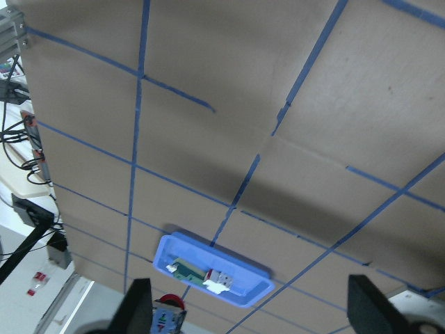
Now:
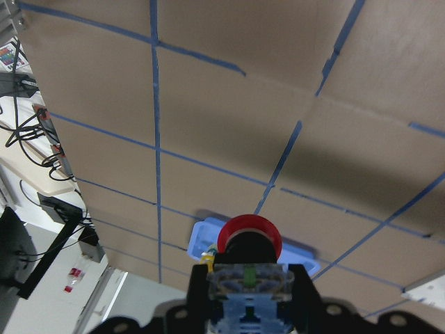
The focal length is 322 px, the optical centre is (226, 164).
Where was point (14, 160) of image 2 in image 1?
out of view
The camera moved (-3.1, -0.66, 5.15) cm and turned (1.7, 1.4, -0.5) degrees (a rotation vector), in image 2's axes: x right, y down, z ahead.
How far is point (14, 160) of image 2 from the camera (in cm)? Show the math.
Same point in image 1: out of view, so can't triangulate
Estimated depth ≈ 84.3 cm
